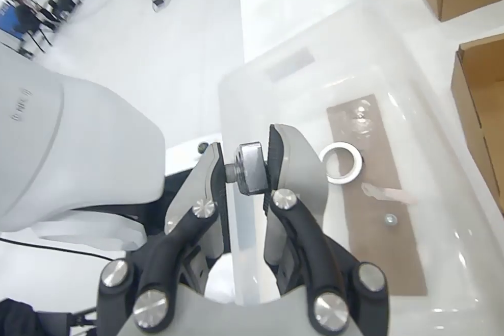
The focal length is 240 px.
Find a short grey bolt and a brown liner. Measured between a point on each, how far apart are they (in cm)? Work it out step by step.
Short grey bolt: pixel (247, 175), depth ≈ 11.7 cm
Brown liner: pixel (382, 213), depth ≈ 25.2 cm
Offset in the image plane ≈ 15.5 cm
Depth offset = 25.2 - 11.7 = 13.5 cm
Total distance = √(offset in the image plane² + depth offset²) = √(15.5² + 13.5²) = 20.6 cm
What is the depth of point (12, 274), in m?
1.893
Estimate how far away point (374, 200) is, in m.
0.260
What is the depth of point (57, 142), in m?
0.275
